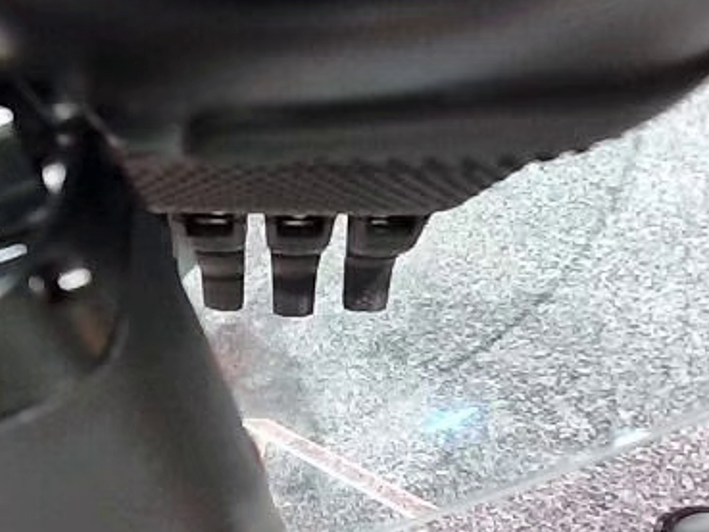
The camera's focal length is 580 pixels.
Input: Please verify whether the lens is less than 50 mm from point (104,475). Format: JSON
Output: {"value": false}
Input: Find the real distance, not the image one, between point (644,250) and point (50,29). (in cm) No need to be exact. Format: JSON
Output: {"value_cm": 65}
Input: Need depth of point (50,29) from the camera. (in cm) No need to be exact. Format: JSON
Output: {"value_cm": 5}
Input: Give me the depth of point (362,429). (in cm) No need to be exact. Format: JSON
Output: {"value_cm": 64}
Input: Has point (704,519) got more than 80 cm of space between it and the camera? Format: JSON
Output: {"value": false}
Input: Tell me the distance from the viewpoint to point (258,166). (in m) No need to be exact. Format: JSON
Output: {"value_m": 0.07}
